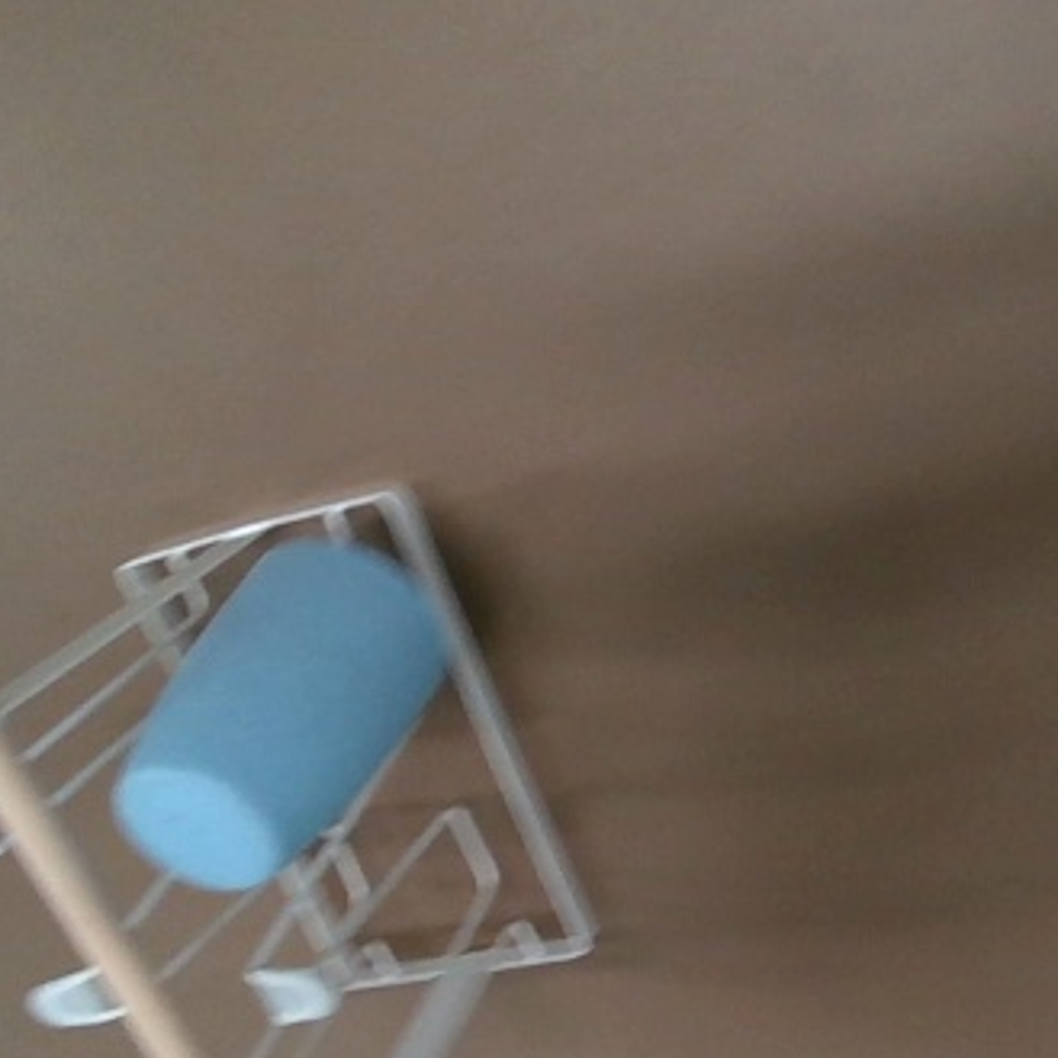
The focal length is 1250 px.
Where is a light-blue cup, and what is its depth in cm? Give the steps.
Position in the image: (300, 689)
Endpoints: (159, 866), (398, 567)
Span in the image = √((398 - 159)² + (866 - 567)²) = 383 px
Actual span ≈ 12.7 cm
Distance from the camera = focal length · actual span / span in the image = 1250 · 12.7 / 383 = 41.4 cm
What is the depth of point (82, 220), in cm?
45.3
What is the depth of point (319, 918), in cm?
58.7
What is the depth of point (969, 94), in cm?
37.8
